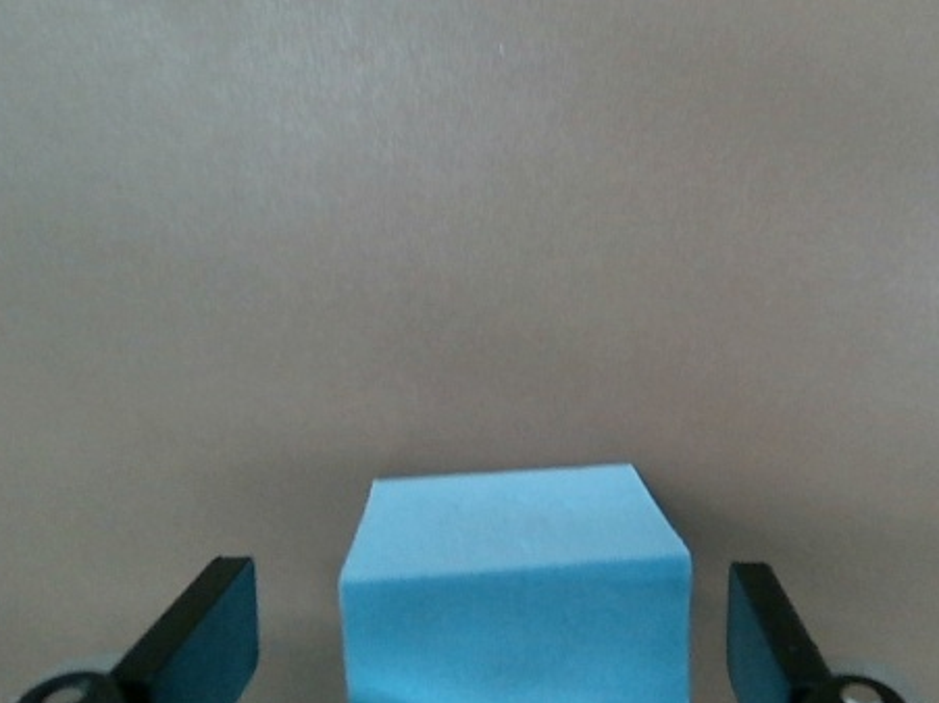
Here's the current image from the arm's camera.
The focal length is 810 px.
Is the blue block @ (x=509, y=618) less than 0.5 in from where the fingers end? No
